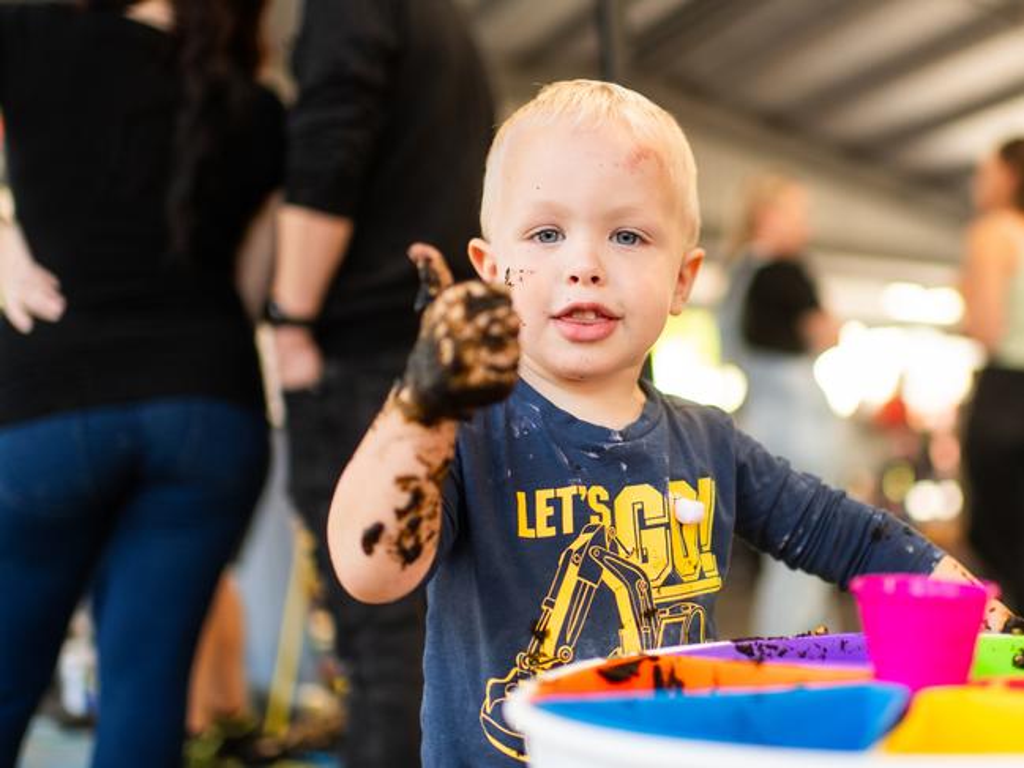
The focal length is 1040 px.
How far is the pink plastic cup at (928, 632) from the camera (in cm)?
53.7
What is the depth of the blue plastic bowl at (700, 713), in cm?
45.6
